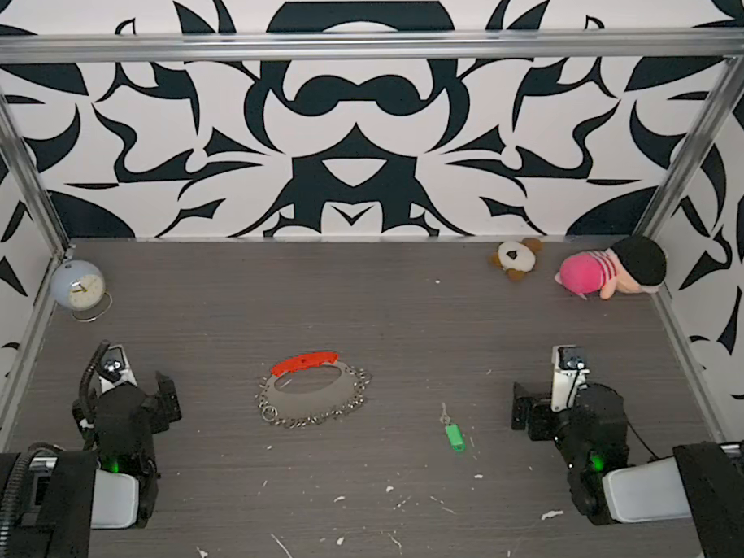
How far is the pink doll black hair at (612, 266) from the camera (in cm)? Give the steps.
Edge pixels: (555, 272), (668, 261)
True span ~ 19.7 cm
Apparent span = sqrt((668 - 555)**2 + (272 - 261)**2) = 114 px
Focal length ~ 620 px
Depth = focal length * true span / apparent span = 620 * 19.7 / 114 = 107.1 cm
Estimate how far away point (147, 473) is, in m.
0.754
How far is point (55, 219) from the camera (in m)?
1.229
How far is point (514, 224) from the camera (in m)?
1.271
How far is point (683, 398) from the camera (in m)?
1.028
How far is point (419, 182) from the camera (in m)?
1.193
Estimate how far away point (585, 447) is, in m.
0.752
